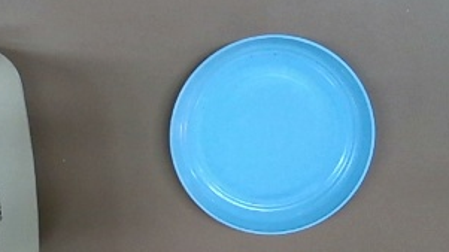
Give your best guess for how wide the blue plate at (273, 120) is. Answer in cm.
about 19.8 centimetres

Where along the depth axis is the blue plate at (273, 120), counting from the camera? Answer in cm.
about 57.5 centimetres

